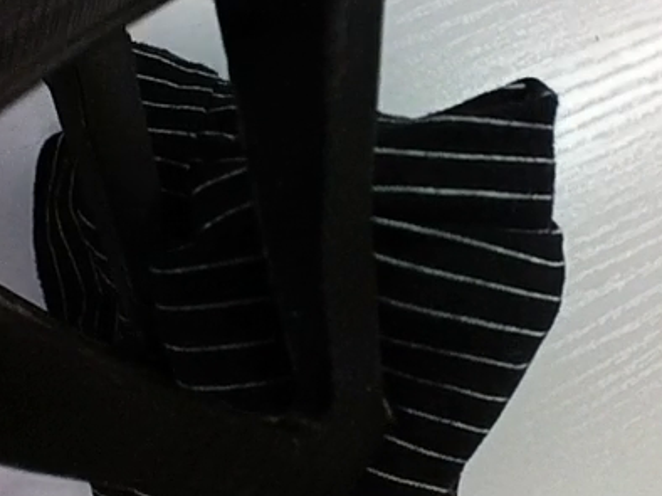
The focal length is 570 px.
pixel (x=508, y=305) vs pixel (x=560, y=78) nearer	pixel (x=508, y=305)
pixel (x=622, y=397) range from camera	10.7 centimetres
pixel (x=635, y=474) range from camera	10.7 centimetres
